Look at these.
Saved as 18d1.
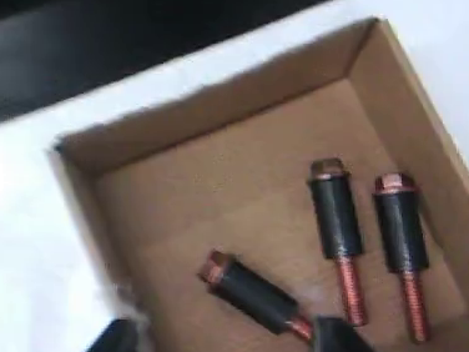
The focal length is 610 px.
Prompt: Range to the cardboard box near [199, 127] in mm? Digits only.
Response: 316

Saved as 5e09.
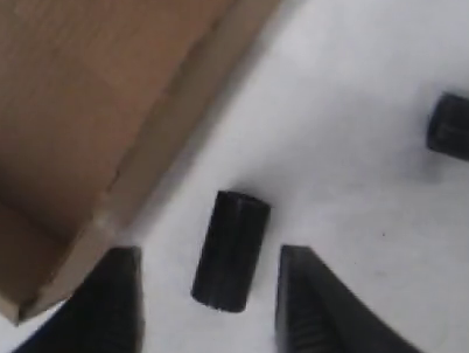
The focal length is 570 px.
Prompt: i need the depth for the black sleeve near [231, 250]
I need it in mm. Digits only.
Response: 174

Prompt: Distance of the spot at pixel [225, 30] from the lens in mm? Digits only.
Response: 148

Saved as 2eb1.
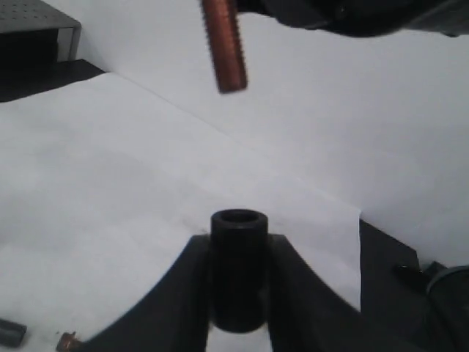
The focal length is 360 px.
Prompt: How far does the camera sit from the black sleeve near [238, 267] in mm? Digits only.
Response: 103

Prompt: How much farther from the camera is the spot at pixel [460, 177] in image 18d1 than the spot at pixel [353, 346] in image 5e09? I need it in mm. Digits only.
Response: 190

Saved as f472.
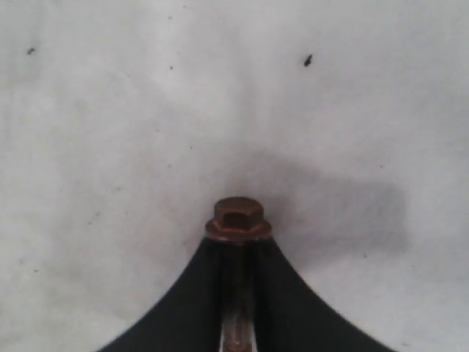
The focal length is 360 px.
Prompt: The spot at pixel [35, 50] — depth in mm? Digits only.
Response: 112

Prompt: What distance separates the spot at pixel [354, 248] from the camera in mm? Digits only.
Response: 126

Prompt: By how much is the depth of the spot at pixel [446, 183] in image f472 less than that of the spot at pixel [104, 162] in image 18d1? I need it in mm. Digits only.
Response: 187

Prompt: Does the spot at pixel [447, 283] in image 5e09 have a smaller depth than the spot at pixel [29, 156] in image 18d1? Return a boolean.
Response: true

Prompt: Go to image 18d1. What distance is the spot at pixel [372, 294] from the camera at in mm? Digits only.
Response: 300

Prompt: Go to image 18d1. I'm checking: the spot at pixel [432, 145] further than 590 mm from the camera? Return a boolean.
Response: false

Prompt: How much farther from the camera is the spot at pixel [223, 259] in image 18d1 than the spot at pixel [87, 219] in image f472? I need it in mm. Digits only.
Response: 177

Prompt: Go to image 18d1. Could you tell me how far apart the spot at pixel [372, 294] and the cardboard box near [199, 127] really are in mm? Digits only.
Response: 119

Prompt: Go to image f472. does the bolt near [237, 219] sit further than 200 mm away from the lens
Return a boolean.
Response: false

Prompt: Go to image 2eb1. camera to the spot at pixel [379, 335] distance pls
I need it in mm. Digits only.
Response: 66

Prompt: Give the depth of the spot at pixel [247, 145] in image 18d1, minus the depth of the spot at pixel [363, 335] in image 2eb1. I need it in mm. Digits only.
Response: 252

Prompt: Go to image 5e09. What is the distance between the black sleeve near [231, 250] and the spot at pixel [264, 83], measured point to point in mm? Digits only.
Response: 54

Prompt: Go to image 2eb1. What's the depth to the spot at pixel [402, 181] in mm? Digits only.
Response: 622

